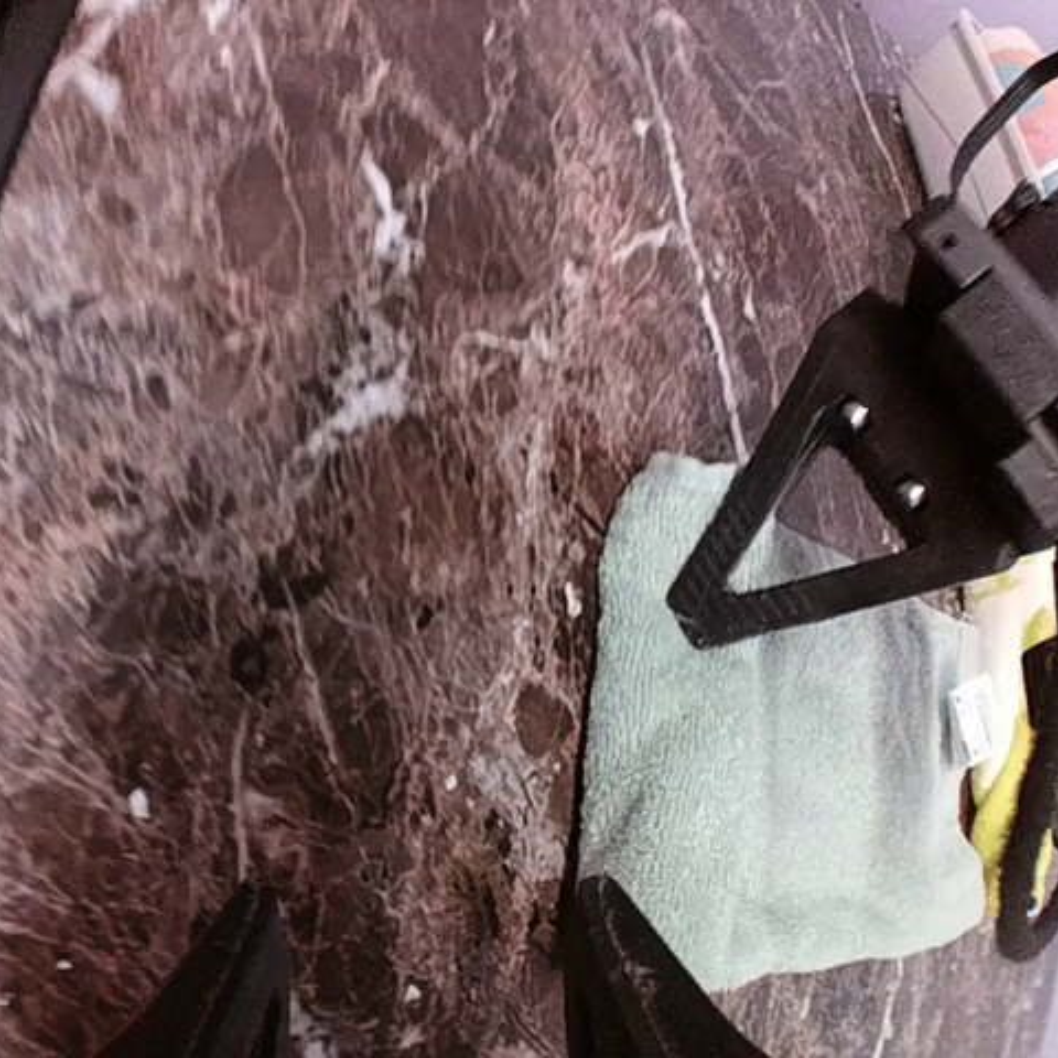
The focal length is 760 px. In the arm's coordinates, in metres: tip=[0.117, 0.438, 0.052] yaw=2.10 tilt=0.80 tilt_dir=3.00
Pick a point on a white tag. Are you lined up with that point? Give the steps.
White tag: pixel (977, 695)
Where the gripper would land if lowered vertically: (294, 839)
Gap right in the picture ≈ 0.254 m
Gap up in the picture ≈ 0.008 m
Picture right, in the arm's axes = (cos(yaw), sin(yaw)) = (cos(2.10), sin(2.10)) = (-0.505, 0.863)
Picture up, in the arm's axes = (-sin(yaw), cos(yaw)) = (-0.863, -0.505)
Move = gap right * picture right + gap up * picture up = 0.254 * (-0.505, 0.863) + 0.008 * (-0.863, -0.505) = (-0.135, 0.215) m
Target = tip + move = (0.117, 0.438) + (-0.135, 0.215) = (-0.018, 0.653) m
Length of the move = sqrt((-0.135)^2 + 0.215^2) = 0.254 m
Lined up (within 0.02 m)? 0.254 >= 0.02, so no
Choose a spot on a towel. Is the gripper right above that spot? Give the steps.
Towel: pixel (770, 781)
Where the gripper would land if lowered vertically: (294, 839)
Gap right in the picture ≈ 0.124 m
Gap up in the picture ≈ -0.003 m
Picture right, in the arm's axes = (cos(yaw), sin(yaw)) = (cos(2.10), sin(2.10)) = (-0.505, 0.863)
Picture up, in the arm's axes = (-sin(yaw), cos(yaw)) = (-0.863, -0.505)
Move = gap right * picture right + gap up * picture up = 0.124 * (-0.505, 0.863) + (-0.003) * (-0.863, -0.505) = (-0.060, 0.109) m
Target = tip + move = (0.117, 0.438) + (-0.060, 0.109) = (0.057, 0.547) m
Length of the move = sqrt((-0.060)^2 + 0.109^2) = 0.124 m
Lined up (within 0.02 m)? 0.124 >= 0.02, so no
